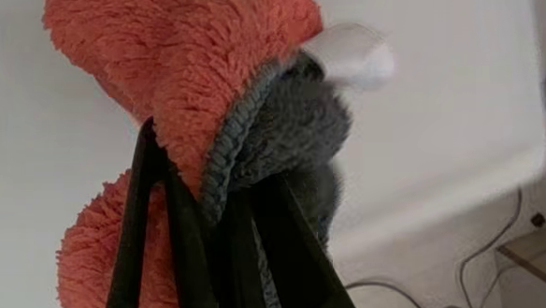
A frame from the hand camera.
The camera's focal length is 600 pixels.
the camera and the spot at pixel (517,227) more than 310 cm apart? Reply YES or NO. NO.
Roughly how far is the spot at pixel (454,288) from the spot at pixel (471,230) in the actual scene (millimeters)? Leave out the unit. 127
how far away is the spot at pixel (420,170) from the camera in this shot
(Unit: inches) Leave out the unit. 11.8
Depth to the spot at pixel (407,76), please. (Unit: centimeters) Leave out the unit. 28.5
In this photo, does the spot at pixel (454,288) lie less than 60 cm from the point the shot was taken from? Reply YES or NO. NO.
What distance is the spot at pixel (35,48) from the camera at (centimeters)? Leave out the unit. 23.9
